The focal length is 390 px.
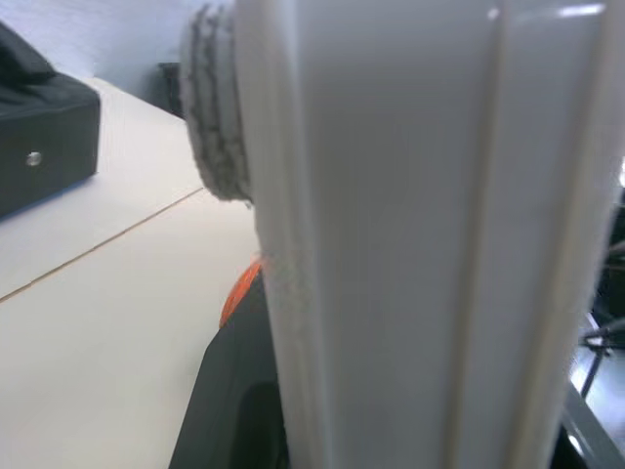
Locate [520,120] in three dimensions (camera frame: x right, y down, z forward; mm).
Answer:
(24, -13, 44)

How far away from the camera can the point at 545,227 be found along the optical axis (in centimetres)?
4.8

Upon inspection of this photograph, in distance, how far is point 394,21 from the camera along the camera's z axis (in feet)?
0.14

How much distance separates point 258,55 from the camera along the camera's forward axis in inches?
1.70

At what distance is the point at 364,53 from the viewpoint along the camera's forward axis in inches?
1.74

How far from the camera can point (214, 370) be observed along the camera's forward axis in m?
0.06

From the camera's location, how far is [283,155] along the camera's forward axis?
4.7 cm

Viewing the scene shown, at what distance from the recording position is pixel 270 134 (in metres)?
0.05

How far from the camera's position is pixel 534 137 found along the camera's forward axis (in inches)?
1.77

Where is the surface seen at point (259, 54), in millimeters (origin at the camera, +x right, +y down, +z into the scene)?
(-6, -20, 43)

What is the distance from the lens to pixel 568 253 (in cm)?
4.8

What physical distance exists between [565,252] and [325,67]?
0.123 ft

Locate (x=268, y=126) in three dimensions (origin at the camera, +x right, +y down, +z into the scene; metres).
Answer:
(-0.005, -0.013, 0.045)

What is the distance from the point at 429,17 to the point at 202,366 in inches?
2.24
